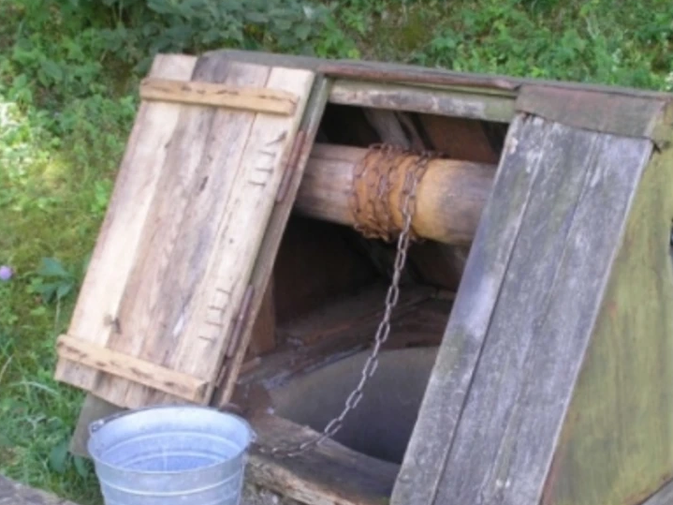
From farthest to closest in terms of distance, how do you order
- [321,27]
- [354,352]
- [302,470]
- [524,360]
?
[321,27] > [354,352] > [302,470] > [524,360]

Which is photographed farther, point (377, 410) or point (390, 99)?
point (377, 410)

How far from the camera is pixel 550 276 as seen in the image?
2.73 metres

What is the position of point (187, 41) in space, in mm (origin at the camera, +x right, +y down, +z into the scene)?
(-754, -1068, 5660)

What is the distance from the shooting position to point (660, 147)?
8.90ft

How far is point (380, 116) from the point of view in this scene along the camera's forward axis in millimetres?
3857

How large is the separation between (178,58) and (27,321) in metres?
1.54

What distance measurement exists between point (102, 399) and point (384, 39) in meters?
3.73

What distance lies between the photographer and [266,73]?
11.3 ft

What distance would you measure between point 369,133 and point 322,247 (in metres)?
0.60

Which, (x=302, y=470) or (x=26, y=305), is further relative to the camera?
(x=26, y=305)

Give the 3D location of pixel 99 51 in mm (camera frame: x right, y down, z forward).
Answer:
(-1253, -1060, 5918)

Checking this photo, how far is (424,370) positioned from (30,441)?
151 centimetres

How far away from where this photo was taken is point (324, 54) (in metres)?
6.19

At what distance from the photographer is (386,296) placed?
182 inches

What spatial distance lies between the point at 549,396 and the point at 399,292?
1.99 meters

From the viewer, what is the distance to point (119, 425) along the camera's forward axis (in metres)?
2.75

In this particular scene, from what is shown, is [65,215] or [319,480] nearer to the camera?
[319,480]

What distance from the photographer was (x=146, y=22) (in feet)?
18.9

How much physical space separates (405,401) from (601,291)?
5.91 feet

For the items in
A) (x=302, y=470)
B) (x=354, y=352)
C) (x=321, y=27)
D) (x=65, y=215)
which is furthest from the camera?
(x=321, y=27)

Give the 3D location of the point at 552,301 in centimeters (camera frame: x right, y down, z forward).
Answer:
(53, 12, 271)

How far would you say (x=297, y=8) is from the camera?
6059 mm
